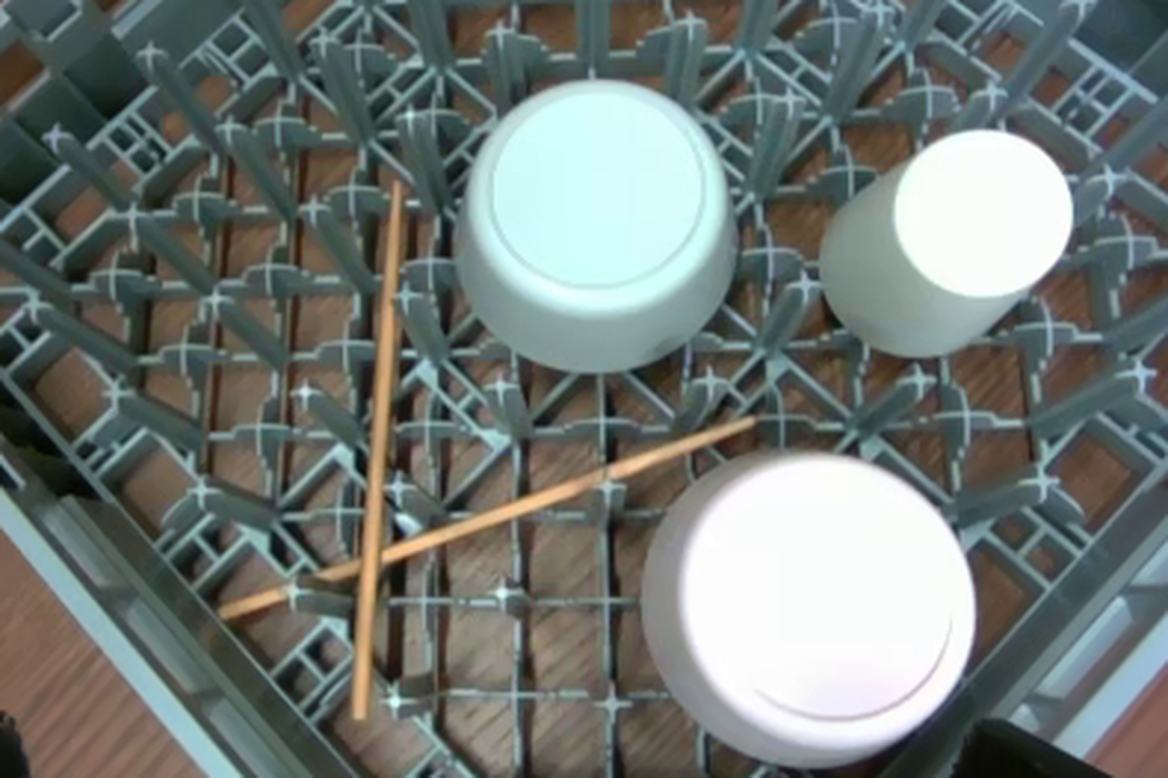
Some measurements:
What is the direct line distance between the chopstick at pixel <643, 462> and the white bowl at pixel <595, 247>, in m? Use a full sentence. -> The 3D distance between the chopstick at pixel <643, 462> and the white bowl at pixel <595, 247> comes to 0.088 m.
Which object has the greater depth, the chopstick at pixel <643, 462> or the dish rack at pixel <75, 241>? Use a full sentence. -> When the chopstick at pixel <643, 462> and the dish rack at pixel <75, 241> are compared by camera distance, the farther is the dish rack.
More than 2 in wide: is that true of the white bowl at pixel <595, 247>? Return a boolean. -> True
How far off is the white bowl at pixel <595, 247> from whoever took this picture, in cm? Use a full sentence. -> The white bowl at pixel <595, 247> appears at a camera distance of 35.6 cm.
